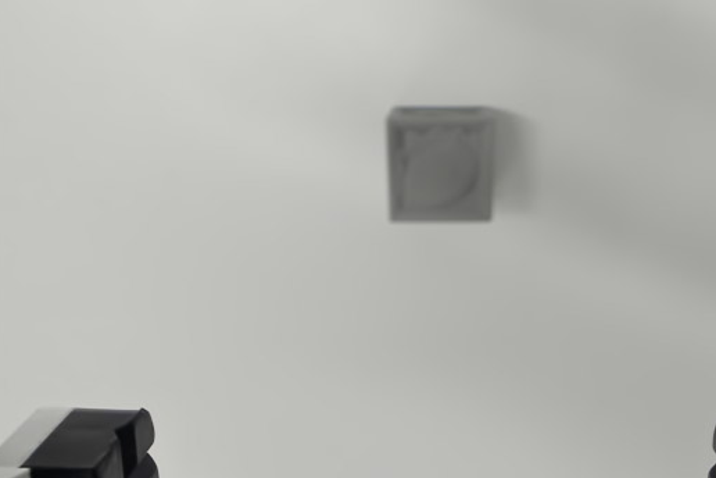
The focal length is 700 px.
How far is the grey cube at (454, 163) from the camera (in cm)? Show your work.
True size ≈ 5.2 cm
Edge pixels: (389, 163), (491, 163)
Apparent size = 491 − 389 = 102 px
Depth = focal length × true size ÷ apparent size = 700 × 5.2 ÷ 102 = 35.7 cm
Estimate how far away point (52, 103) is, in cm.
40.4
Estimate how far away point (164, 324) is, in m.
0.439
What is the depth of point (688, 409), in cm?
45.2
